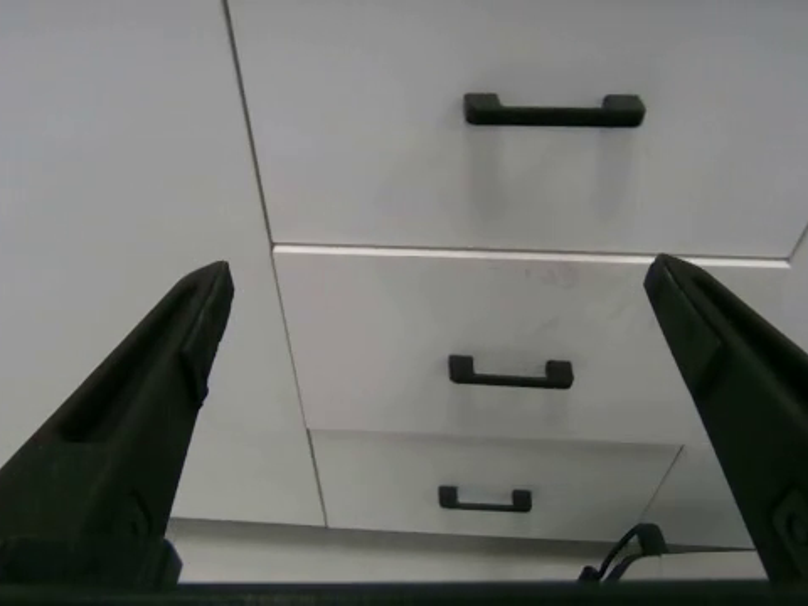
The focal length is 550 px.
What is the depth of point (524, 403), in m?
0.486
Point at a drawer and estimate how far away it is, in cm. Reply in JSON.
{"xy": [760, 74], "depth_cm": 30.7}
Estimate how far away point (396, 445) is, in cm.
53.6
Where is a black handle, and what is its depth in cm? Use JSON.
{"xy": [620, 111], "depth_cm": 30.5}
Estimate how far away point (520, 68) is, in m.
0.310
